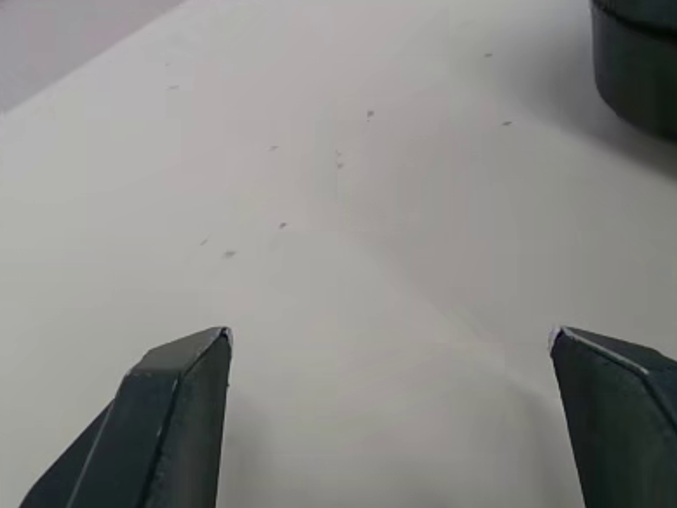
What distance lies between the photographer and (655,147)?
15.4 cm

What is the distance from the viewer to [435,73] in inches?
7.34

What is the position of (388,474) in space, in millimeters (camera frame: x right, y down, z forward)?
(8, 34, 105)

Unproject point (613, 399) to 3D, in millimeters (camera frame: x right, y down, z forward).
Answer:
(33, 18, 81)

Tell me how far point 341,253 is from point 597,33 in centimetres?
8.0

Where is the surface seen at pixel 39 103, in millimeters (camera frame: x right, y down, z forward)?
(-97, -49, 228)

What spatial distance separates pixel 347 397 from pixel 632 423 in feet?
0.175

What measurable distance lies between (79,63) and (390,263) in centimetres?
15.5

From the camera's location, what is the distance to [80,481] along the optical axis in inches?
2.45

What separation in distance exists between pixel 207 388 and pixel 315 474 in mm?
26

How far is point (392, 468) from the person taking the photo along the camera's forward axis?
0.347ft

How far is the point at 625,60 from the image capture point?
0.522 ft

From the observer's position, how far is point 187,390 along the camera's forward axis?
0.076 m

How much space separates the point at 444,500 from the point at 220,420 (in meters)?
0.036

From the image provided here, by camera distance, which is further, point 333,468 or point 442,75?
point 442,75

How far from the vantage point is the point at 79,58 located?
0.799ft

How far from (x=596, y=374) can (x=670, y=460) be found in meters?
0.021

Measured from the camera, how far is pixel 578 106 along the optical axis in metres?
0.167

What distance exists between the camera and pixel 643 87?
159mm

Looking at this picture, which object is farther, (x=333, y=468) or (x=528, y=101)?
(x=528, y=101)
